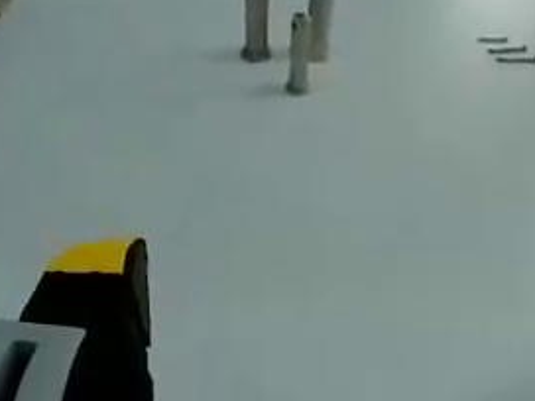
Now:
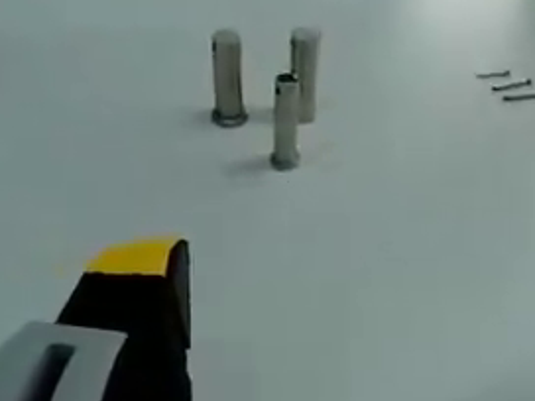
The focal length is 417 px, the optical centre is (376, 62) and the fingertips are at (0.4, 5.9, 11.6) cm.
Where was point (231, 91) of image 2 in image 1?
[259, 32]
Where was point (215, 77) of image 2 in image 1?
[246, 21]
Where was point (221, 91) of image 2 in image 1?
[251, 32]
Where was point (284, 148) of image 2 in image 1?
[298, 78]
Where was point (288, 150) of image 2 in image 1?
[301, 80]
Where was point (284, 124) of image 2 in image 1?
[298, 58]
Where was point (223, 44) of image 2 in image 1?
out of view
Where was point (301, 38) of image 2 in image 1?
out of view
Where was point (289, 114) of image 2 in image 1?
[303, 48]
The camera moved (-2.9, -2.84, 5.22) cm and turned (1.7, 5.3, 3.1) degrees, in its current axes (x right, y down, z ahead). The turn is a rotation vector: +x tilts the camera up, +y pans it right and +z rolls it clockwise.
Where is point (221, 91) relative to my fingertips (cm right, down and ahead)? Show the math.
Match in image 1: (251, 32)
Lens distortion: too large to triangulate
Estimated depth ≈ 26.5 cm
Right of the camera ≈ -10.4 cm
Down from the camera ≈ 1.9 cm
From the fingertips = (right, down, depth) − fingertips = (-10.4, 1.9, 26.5) − (0.4, 5.9, 11.6) = (-10.8, -4.0, 14.9) cm
Would the fingertips close on that exact spot? no
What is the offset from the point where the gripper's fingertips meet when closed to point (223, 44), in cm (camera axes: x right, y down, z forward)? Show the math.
Match in image 1: out of view, so can't triangulate
Estimated depth ≈ 24.8 cm
Right of the camera ≈ -9.6 cm
Down from the camera ≈ -1.1 cm
From the fingertips = (right, down, depth) − fingertips = (-9.6, -1.1, 24.8) − (0.4, 5.9, 11.6) = (-10.0, -7.0, 13.2) cm
Would the fingertips close on that exact spot? no
